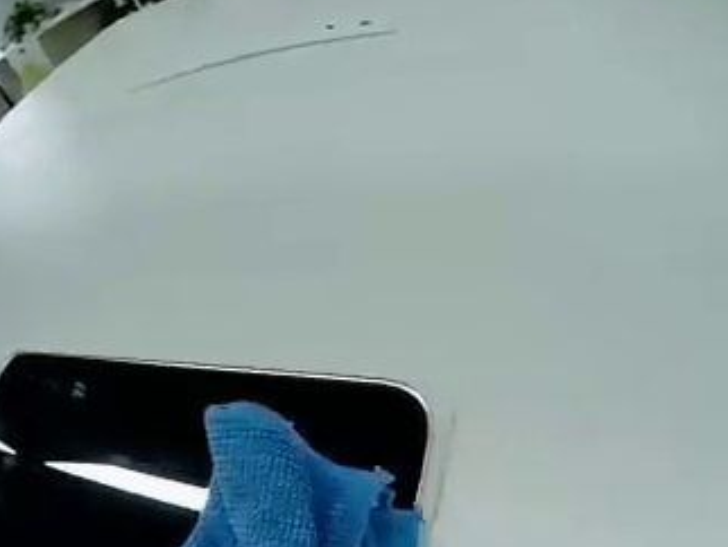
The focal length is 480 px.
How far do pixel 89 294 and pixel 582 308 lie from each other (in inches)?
9.39

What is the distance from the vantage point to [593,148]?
0.232 meters

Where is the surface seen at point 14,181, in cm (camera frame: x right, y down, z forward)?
(-34.3, -11.6, 38.7)

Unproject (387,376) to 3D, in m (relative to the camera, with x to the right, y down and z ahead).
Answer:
(0.009, 0.035, 0.162)

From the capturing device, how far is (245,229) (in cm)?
23.3

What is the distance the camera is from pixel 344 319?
7.19 inches

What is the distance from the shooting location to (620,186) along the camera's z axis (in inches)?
8.26

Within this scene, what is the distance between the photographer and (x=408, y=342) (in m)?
0.171

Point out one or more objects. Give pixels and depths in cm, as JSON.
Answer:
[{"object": "cloth", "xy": [276, 523], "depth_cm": 9.6}]

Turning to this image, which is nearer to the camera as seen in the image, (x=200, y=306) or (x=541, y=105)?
(x=200, y=306)

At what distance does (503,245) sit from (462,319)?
0.140ft

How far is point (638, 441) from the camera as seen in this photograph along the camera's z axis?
0.431ft

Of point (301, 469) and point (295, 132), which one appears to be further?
point (295, 132)

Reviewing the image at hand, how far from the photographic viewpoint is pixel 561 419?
14.2cm

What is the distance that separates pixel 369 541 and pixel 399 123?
0.749 ft

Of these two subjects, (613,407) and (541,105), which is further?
(541,105)

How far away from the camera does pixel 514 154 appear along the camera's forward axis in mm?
235

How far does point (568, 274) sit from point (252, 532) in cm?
15.0
